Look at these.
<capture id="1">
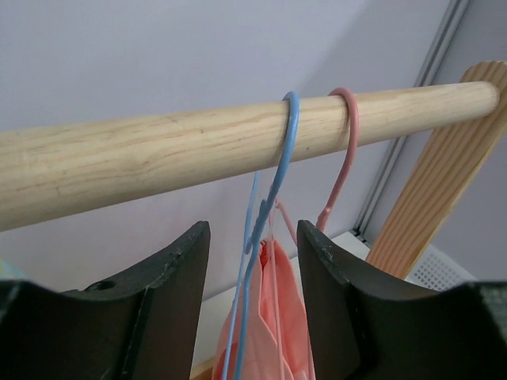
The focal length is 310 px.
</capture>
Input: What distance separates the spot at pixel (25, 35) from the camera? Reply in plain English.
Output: From where the picture was taken, the spot at pixel (25, 35) is about 267 millimeters away.
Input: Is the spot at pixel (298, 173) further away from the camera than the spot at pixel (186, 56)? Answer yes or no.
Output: yes
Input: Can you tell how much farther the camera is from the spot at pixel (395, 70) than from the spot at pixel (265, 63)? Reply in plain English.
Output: The additional distance from the camera to the spot at pixel (395, 70), beyond the spot at pixel (265, 63), is 190 millimeters.
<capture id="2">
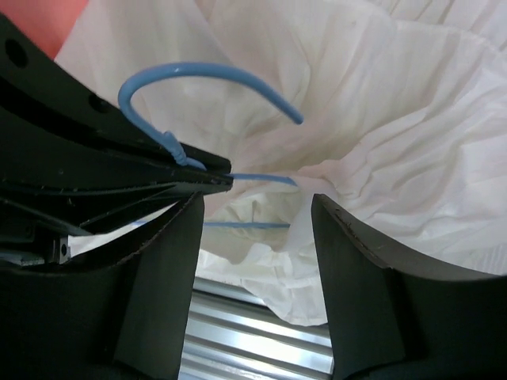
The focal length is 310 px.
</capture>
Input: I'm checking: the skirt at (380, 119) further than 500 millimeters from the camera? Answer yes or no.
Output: no
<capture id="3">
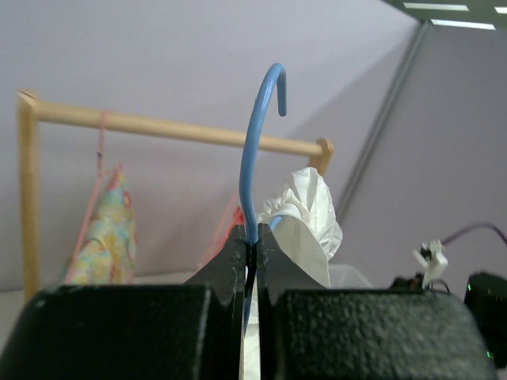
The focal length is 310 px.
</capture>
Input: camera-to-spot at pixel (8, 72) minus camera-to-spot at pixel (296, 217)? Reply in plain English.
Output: Relative to the spot at pixel (296, 217), the spot at pixel (8, 72) is further back by 347 millimeters.
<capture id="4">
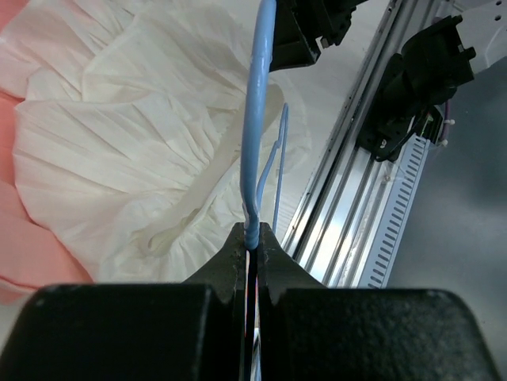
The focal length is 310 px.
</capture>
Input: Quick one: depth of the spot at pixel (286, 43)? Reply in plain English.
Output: The spot at pixel (286, 43) sits 294 millimeters from the camera.
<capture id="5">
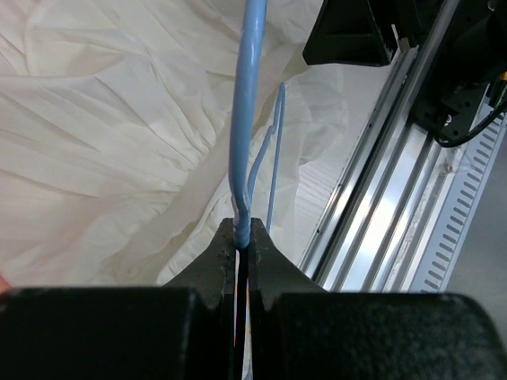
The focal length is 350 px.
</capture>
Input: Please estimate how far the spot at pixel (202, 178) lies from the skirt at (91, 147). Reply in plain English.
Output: The spot at pixel (202, 178) and the skirt at (91, 147) sit about 94 millimeters from each other.
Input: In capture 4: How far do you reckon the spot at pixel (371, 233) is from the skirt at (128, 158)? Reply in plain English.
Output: The skirt at (128, 158) lies at a distance from the spot at pixel (371, 233) of about 341 millimeters.
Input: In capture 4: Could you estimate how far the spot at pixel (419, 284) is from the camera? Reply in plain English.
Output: The distance between the lens and the spot at pixel (419, 284) is 435 millimeters.
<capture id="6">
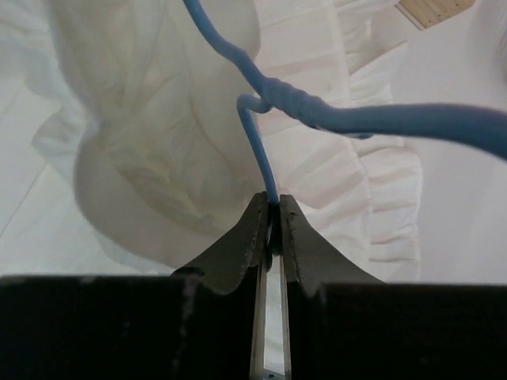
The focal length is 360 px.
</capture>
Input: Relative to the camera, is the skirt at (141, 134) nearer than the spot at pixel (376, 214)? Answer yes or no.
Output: yes
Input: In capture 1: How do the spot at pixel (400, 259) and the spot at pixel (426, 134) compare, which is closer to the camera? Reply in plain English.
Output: Checking the spot at pixel (400, 259) against the spot at pixel (426, 134), the one with less depth is the spot at pixel (400, 259).
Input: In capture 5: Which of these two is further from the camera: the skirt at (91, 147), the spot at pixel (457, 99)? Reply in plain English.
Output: Between the skirt at (91, 147) and the spot at pixel (457, 99), the object deeper in the scene is the spot at pixel (457, 99).
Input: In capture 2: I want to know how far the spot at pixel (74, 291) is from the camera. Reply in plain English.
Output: The camera depth at the spot at pixel (74, 291) is 54 millimeters.
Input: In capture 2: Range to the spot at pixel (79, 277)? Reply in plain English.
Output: The range from the camera to the spot at pixel (79, 277) is 55 millimeters.
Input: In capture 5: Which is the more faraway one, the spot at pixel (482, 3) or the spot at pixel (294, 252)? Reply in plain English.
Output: Between the spot at pixel (482, 3) and the spot at pixel (294, 252), the greater distance from the camera belongs to the spot at pixel (482, 3).
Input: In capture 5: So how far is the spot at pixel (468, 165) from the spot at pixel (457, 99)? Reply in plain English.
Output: The straight-line distance between the spot at pixel (468, 165) and the spot at pixel (457, 99) is 78 millimeters.
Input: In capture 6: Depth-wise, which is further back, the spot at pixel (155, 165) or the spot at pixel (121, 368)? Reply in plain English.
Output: Between the spot at pixel (155, 165) and the spot at pixel (121, 368), the more distant from the lens is the spot at pixel (155, 165).
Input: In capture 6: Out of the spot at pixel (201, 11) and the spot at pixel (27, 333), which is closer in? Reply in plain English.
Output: Weighing the spot at pixel (201, 11) against the spot at pixel (27, 333) for camera distance, the nearer is the spot at pixel (27, 333).
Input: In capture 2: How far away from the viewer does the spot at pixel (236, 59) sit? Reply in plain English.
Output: As far as I can tell, the spot at pixel (236, 59) is 294 millimeters from the camera.
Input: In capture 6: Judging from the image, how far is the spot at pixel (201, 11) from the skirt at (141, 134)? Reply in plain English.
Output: The actual distance between the spot at pixel (201, 11) and the skirt at (141, 134) is close to 88 millimeters.
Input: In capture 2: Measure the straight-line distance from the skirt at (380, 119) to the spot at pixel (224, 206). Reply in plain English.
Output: A straight line from the skirt at (380, 119) to the spot at pixel (224, 206) would be 162 millimeters long.
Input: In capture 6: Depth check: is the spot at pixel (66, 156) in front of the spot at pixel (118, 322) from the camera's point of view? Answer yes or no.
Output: no
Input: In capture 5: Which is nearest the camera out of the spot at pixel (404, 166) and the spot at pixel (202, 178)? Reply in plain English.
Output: Measured from the camera, the closer of the spot at pixel (404, 166) and the spot at pixel (202, 178) is the spot at pixel (202, 178).
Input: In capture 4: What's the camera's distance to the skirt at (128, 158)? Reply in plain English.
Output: The range from the camera to the skirt at (128, 158) is 334 millimeters.
